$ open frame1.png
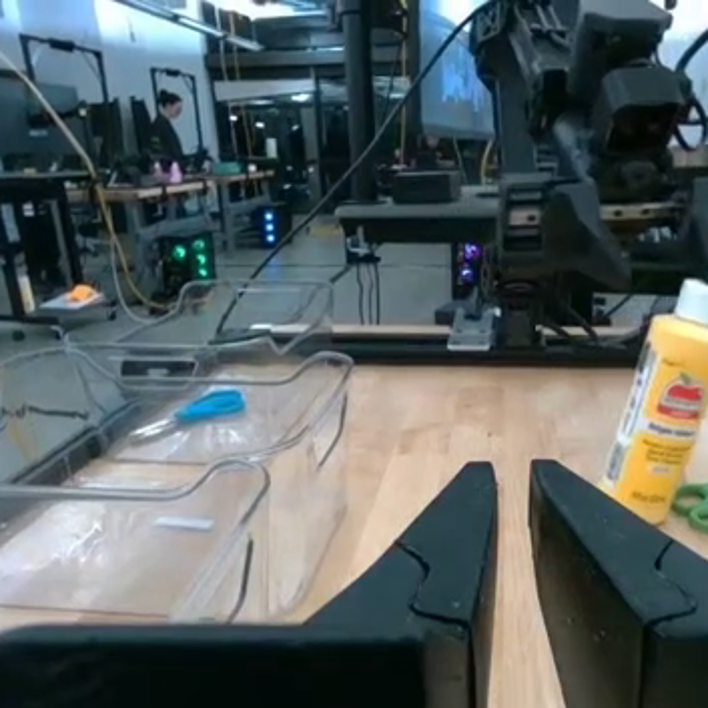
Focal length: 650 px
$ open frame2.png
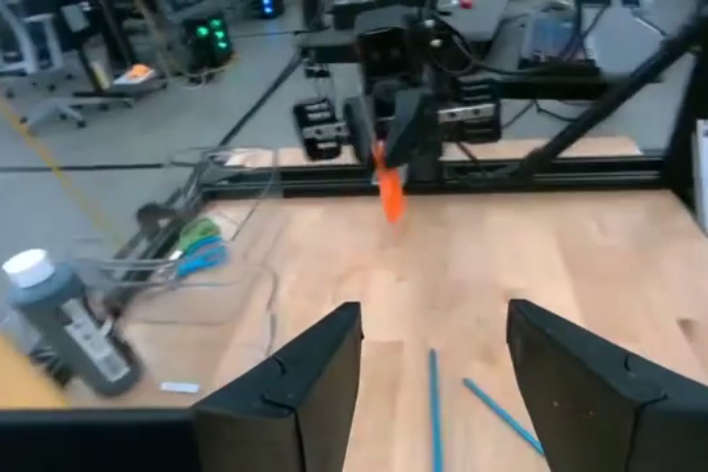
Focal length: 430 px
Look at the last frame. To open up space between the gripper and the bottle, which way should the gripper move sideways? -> Right
